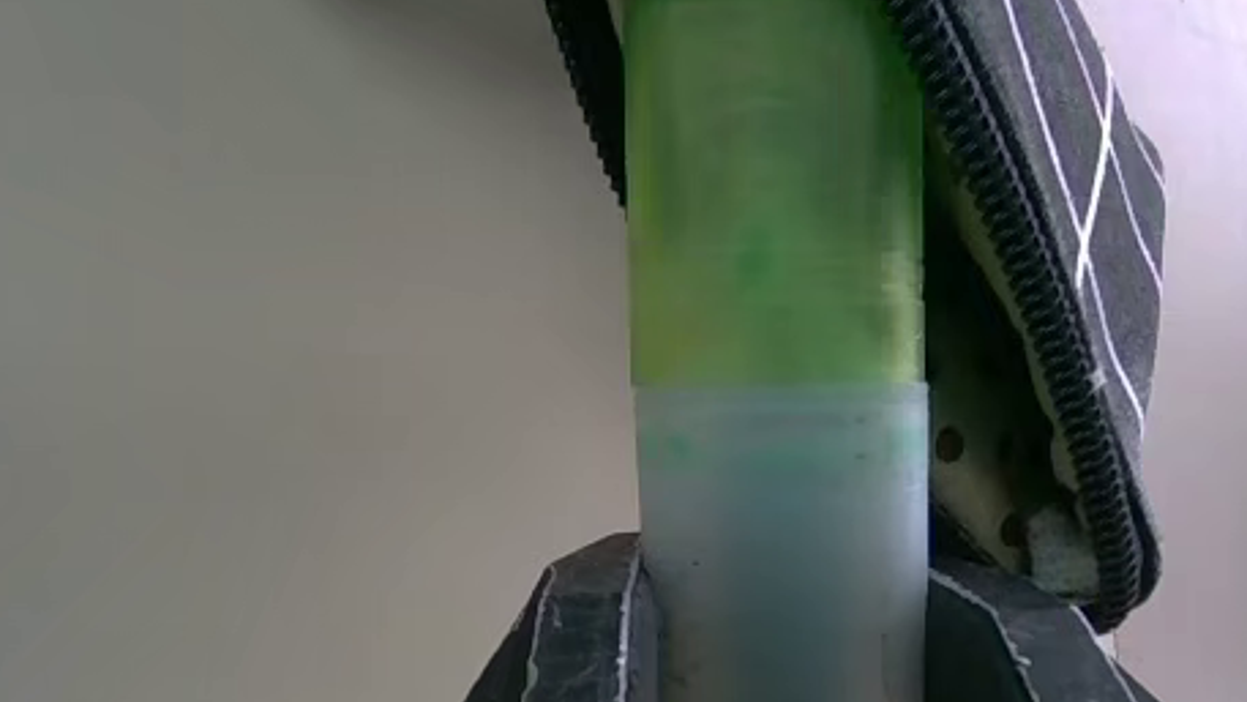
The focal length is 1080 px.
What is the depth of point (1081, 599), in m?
0.108
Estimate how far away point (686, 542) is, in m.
0.087
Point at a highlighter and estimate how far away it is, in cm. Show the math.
Position in the image: (773, 487)
Edges: (643, 544), (927, 537)
Size in the image = √((927 - 643)² + (544 - 537)²) = 284 px
Actual size ≈ 2.3 cm
Depth = focal length · actual size / size in the image = 1080 · 2.3 / 284 = 8.7 cm
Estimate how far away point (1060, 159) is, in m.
0.095
